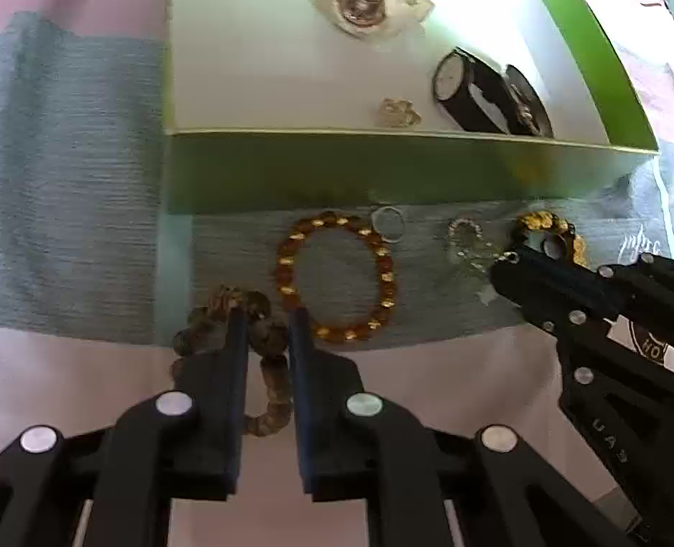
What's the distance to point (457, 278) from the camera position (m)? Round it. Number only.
0.22
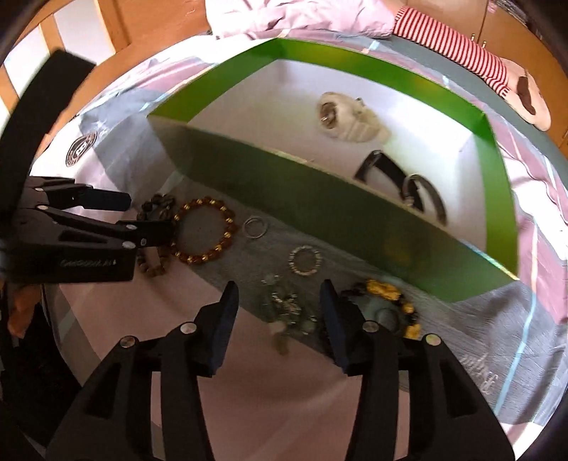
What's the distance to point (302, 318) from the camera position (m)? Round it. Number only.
0.13
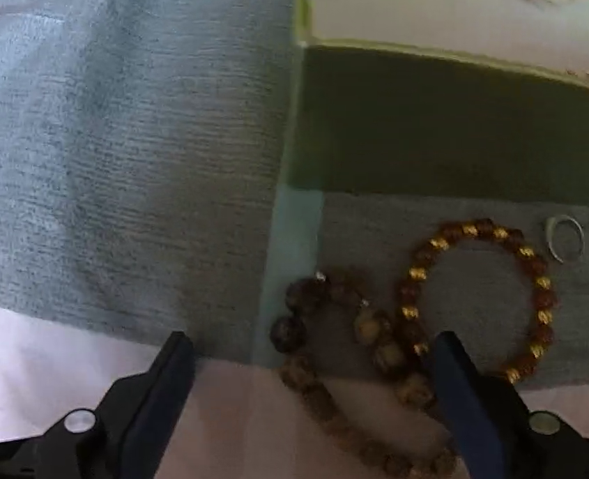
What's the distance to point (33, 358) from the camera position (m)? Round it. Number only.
0.12
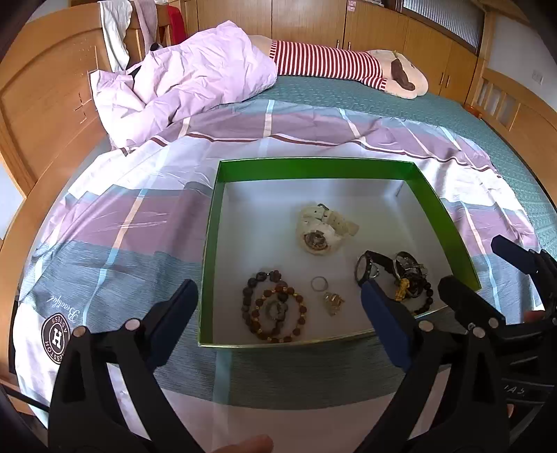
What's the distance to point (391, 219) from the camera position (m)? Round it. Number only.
0.28
